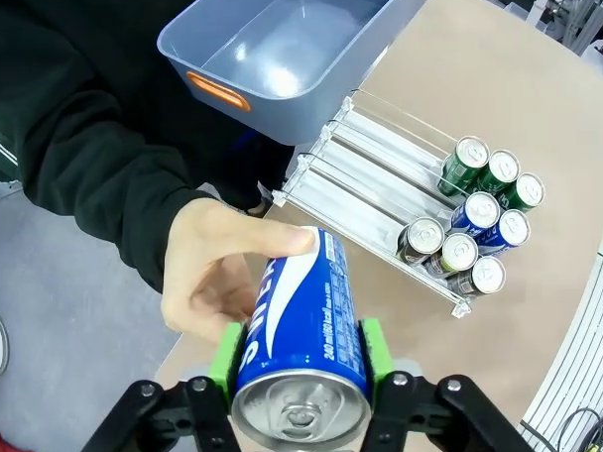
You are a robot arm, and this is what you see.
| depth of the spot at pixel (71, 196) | 30.2 cm |
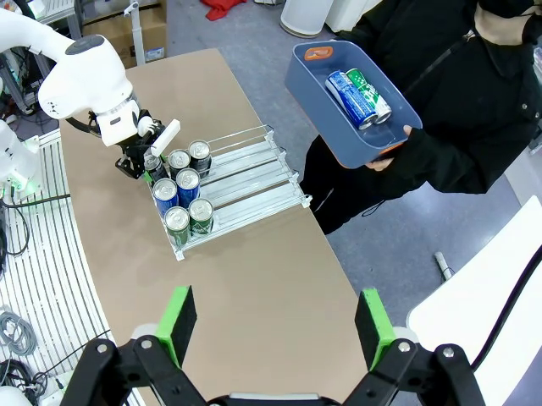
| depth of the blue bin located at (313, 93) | 57.4 cm |
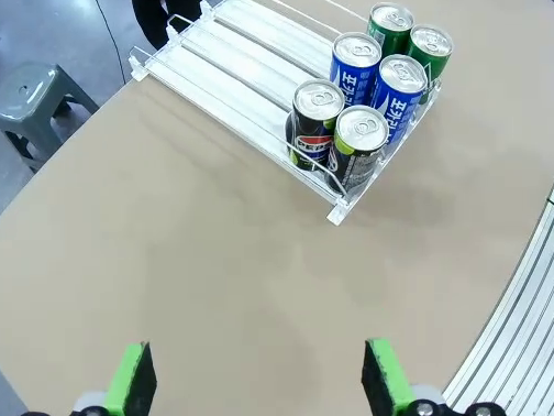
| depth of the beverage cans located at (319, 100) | 38.9 cm |
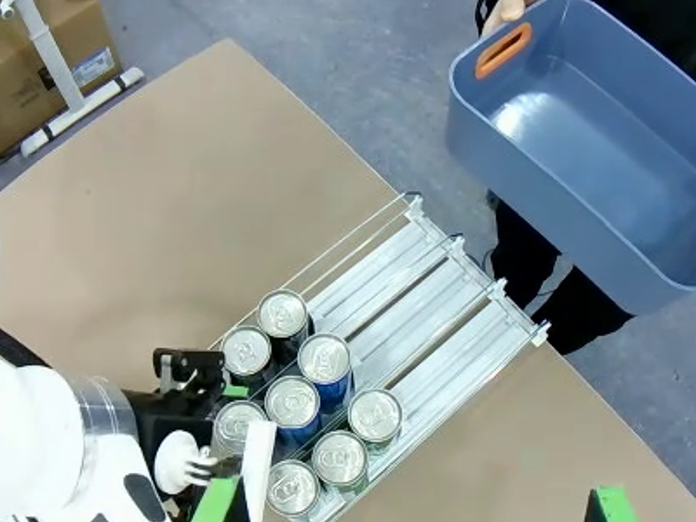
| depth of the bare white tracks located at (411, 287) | 77.2 cm |
